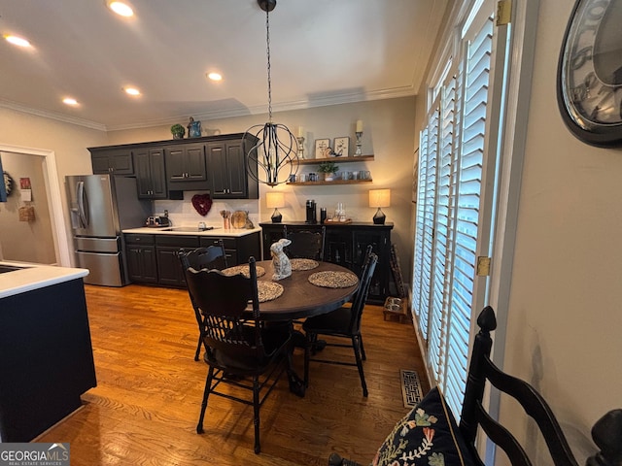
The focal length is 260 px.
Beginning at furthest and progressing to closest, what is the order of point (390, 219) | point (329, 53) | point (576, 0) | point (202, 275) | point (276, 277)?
point (390, 219) > point (329, 53) > point (276, 277) > point (202, 275) > point (576, 0)

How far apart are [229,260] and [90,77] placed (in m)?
2.67

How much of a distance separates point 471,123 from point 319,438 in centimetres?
186

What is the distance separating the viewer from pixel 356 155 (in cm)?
351

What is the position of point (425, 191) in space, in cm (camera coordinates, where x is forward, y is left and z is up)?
(230, -102, 37)

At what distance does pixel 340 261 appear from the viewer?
3.41 m

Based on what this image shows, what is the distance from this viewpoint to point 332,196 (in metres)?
3.80

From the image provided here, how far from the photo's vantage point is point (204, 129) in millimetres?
4223

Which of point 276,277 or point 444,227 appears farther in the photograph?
point 276,277

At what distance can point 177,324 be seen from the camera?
2912 millimetres

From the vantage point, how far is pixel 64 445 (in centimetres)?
146

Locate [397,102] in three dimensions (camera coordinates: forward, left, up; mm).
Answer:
(3426, -1158, 1741)

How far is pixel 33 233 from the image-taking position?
510 centimetres

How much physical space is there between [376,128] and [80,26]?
10.3 feet

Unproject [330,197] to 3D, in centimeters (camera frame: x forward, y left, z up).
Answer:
(381, -30, 53)

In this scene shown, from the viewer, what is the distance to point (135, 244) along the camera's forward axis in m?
4.08

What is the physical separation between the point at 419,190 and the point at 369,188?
1187 mm

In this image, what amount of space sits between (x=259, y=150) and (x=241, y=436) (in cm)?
359

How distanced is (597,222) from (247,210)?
408 cm

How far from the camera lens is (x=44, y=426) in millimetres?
1573

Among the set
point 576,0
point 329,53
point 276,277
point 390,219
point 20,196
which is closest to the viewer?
point 576,0

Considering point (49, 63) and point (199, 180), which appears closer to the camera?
point (49, 63)
